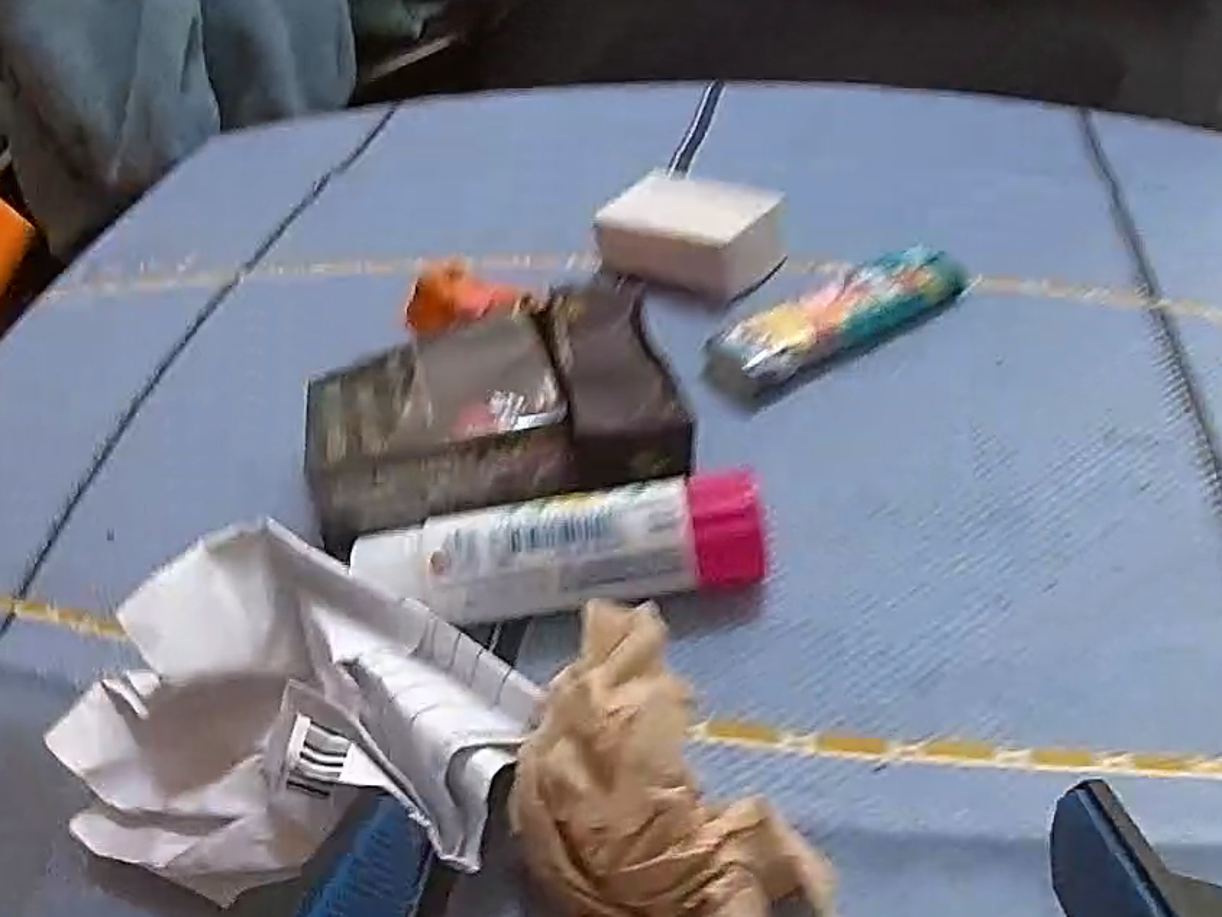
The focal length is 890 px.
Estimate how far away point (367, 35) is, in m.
0.613
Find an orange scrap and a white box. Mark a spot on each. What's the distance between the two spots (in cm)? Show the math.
Orange scrap: at (451, 294), depth ≈ 22.6 cm
White box: at (689, 228), depth ≈ 24.5 cm
Offset across the image ≈ 6.8 cm
Depth offset = 24.5 − 22.6 = 1.9 cm
Straight-line distance = √(offset across the image² + depth offset²) = √(6.8² + 1.9²) = 7.1 cm
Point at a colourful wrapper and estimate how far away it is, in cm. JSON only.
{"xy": [834, 317], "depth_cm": 22.8}
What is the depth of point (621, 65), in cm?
61.5
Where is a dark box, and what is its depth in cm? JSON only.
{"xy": [494, 412], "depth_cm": 19.2}
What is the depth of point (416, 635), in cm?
15.0
